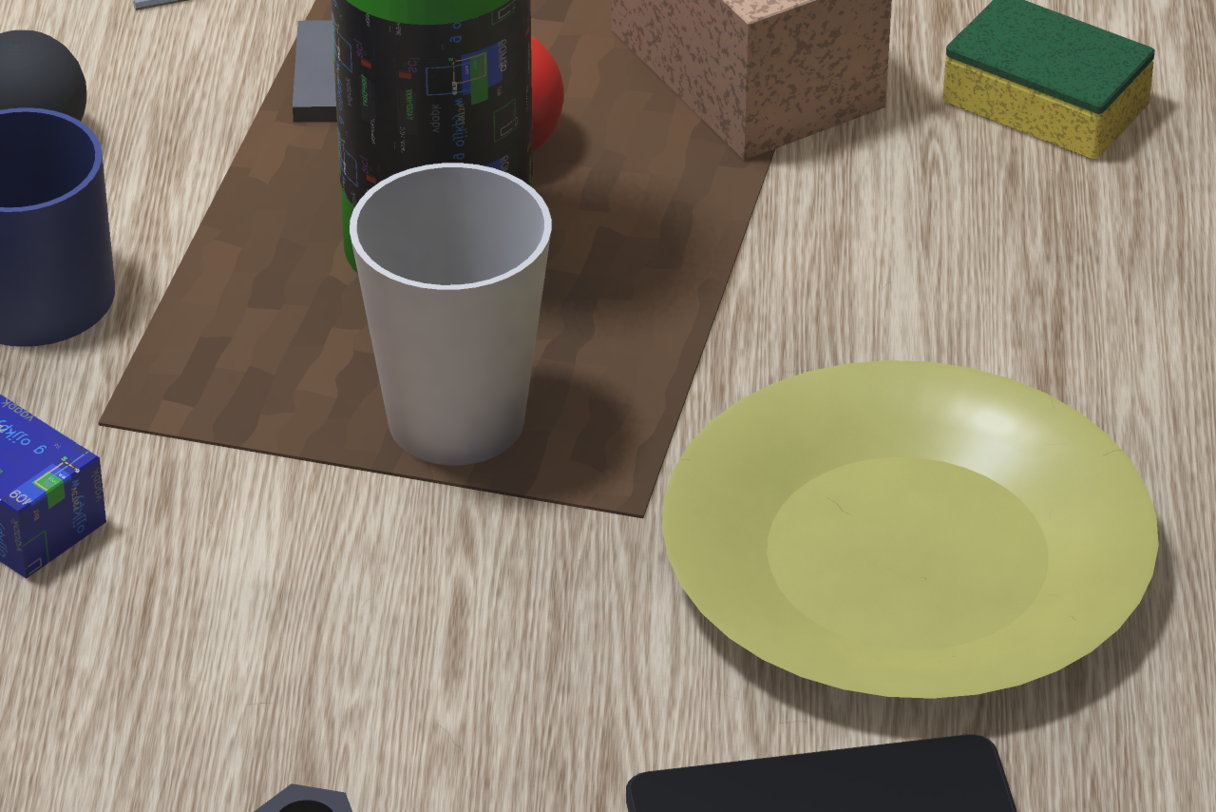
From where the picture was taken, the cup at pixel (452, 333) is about 1.77 m away.
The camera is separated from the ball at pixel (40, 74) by 1.95 m.
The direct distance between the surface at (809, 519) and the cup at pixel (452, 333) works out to 0.17 m.
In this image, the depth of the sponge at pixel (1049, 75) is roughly 1.99 m.
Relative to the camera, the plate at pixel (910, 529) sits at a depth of 1.80 m.
